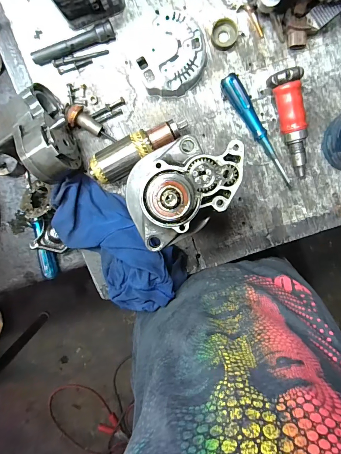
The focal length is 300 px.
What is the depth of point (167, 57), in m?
0.41
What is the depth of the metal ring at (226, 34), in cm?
43.9
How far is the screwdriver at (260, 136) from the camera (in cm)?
45.4
